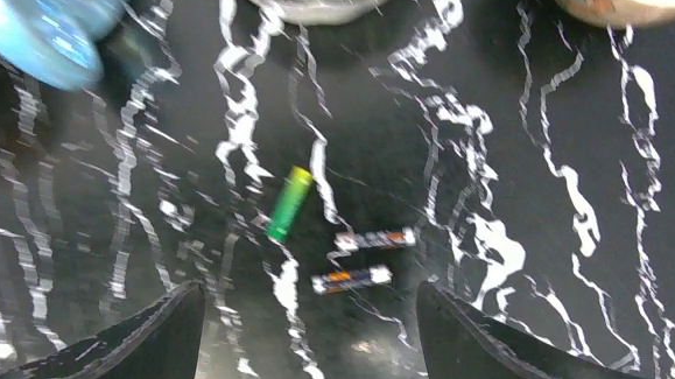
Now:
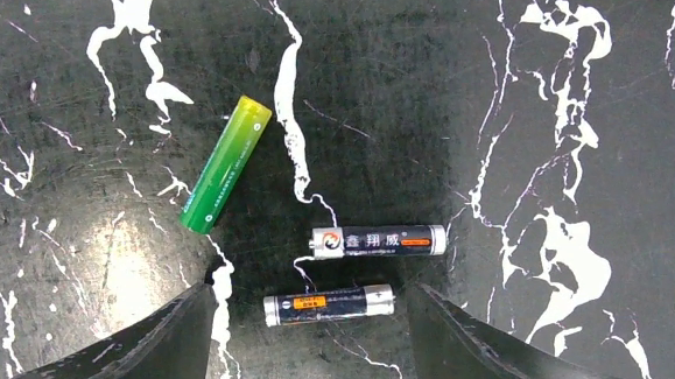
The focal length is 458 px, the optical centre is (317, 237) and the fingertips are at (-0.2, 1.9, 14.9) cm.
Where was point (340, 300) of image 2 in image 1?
[357, 274]
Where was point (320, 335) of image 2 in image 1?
[348, 301]
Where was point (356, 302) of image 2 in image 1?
[366, 275]
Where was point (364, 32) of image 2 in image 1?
[356, 132]
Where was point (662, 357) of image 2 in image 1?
[575, 306]
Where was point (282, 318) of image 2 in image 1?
[324, 287]
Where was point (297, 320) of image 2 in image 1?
[333, 288]
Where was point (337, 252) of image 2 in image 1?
[351, 245]
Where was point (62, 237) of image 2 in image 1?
[204, 250]
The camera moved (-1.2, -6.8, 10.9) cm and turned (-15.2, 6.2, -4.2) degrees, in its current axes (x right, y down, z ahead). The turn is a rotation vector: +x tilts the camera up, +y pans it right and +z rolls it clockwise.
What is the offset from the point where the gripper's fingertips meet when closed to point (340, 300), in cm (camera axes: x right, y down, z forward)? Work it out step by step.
In image 1: (357, 274)
Lens distortion: small
Without the rotation = (357, 274) rotated by (15.2, -6.2, 4.2) degrees = (309, 153)
Disparity in y = 153 − 300 = -147 px
Pixels from centre = 153 − 237 = -84 px
Depth = (focal length × move down − pixels from centre × move ahead) / disparity = (458 × (-6.8) − (-84) × 10.9) / (-147) = (-3114.4 − (-915.6)) / (-147) = -2198.8 / (-147) = 15.0 cm
Right of the camera = (x − centre x) × depth / focal length = (340 − 317) × 15.0 / 458 = 0.8 cm
Down from the camera = (y − centre y) × depth / focal length = (300 − 237) × 15.0 / 458 = 2.1 cm
From the fingertips = (right, down, depth) − fingertips = (0.8, 2.1, 15.0) − (-0.2, 1.9, 14.9) = (1.0, 0.2, 0.1) cm
Between the fingers? yes
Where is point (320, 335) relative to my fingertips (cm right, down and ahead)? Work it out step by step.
In image 1: (348, 301)
Lens distortion: small
Without the rotation = (348, 301) rotated by (15.2, -6.2, 4.2) degrees = (298, 179)
Disparity in y = 179 − 335 = -156 px
Pixels from centre = 179 − 237 = -58 px
Depth = (focal length × move down − pixels from centre × move ahead) / disparity = (458 × (-6.8) − (-58) × 10.9) / (-156) = (-3114.4 − (-632.2)) / (-156) = -2482.2 / (-156) = 15.9 cm
Right of the camera = (x − centre x) × depth / focal length = (320 − 317) × 15.9 / 458 = 0.1 cm
Down from the camera = (y − centre y) × depth / focal length = (335 − 237) × 15.9 / 458 = 3.4 cm
From the fingertips = (right, down, depth) − fingertips = (0.1, 3.4, 15.9) − (-0.2, 1.9, 14.9) = (0.3, 1.5, 1.0) cm
Between the fingers? maybe
